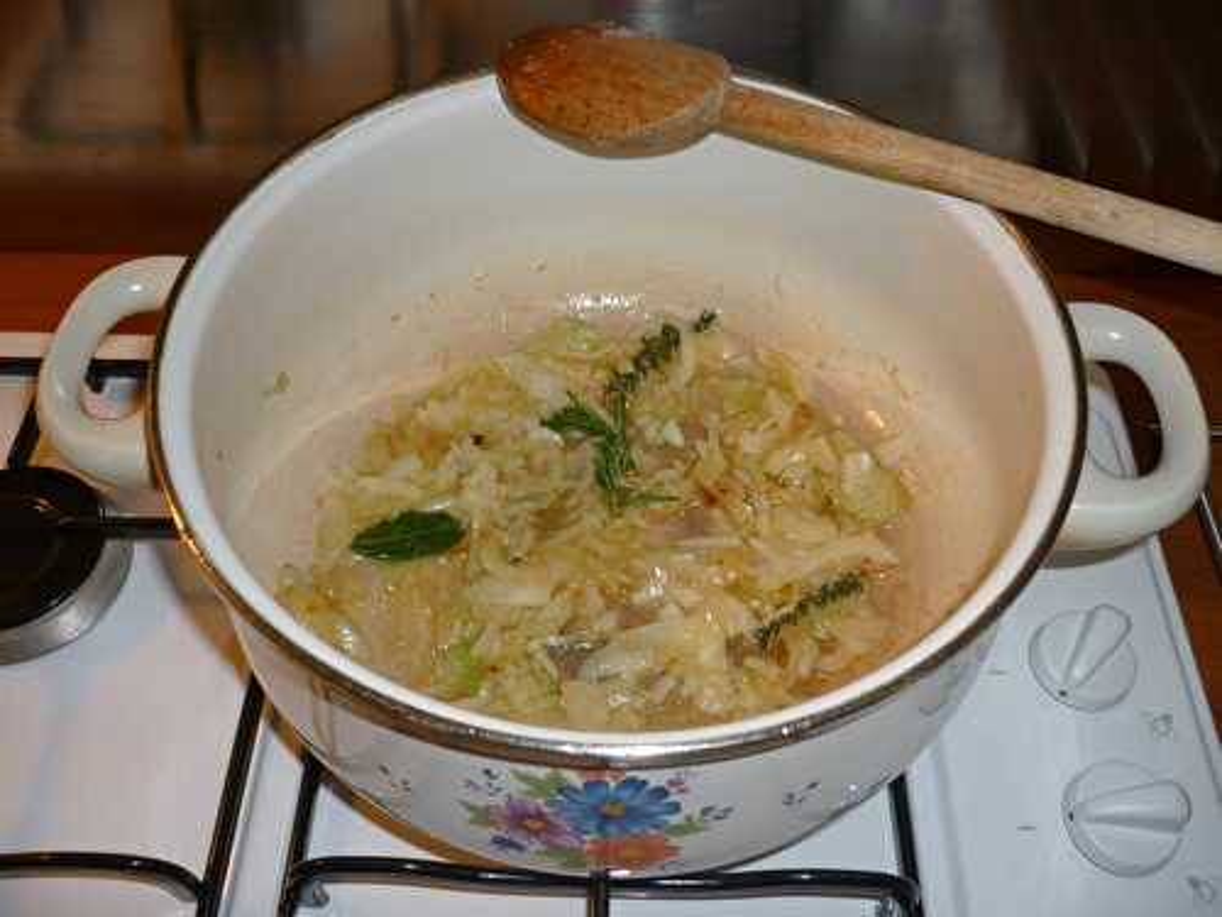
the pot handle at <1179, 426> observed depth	589 millimetres.
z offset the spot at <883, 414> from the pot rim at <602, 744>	206 millimetres.
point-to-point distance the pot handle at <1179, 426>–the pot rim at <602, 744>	196 millimetres.
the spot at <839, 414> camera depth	728 millimetres.
